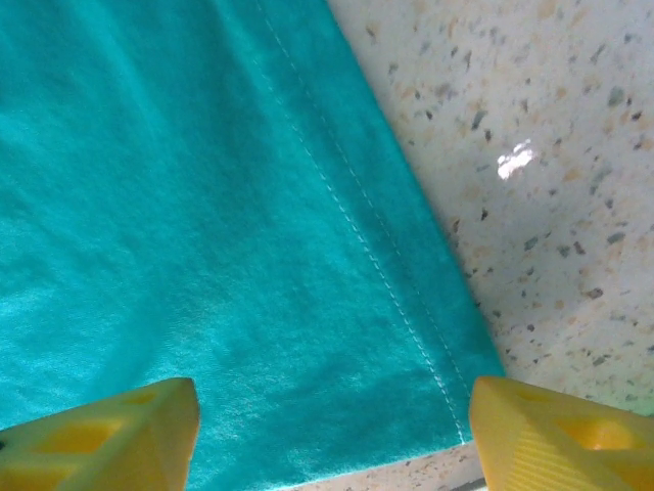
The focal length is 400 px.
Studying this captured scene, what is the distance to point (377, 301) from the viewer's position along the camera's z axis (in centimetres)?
10.4

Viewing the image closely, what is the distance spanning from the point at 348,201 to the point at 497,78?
39mm

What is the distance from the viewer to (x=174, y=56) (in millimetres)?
80

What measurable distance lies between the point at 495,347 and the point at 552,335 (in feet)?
0.050

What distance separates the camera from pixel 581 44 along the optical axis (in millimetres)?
77

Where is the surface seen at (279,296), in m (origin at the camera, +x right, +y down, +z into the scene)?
(-0.013, 0.012, 0.105)

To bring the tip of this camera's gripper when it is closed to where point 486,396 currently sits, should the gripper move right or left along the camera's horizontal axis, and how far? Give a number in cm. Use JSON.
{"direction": "right", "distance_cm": 3.3}

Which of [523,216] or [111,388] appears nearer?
[523,216]

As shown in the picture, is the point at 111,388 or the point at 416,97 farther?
the point at 111,388

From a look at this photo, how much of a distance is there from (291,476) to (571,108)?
0.432ft

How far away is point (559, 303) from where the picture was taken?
103mm

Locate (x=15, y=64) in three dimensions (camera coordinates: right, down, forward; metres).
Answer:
(-0.065, -0.039, 0.083)

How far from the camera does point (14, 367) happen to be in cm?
12.2

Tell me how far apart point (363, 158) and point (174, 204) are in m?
0.046

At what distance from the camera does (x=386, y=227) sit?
0.310ft

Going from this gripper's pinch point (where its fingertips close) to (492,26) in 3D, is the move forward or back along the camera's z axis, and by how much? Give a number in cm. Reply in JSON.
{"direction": "back", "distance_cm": 1.7}

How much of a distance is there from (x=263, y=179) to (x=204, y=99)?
0.067 feet

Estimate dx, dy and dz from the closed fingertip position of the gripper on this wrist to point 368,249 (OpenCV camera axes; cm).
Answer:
(0.8, -3.5, 0.4)

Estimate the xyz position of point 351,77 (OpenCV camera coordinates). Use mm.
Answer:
(5, -35, 80)

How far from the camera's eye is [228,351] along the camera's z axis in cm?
11.5

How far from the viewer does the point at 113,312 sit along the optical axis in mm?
111

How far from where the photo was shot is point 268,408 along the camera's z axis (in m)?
0.124

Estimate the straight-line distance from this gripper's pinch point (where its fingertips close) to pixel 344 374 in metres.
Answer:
0.023
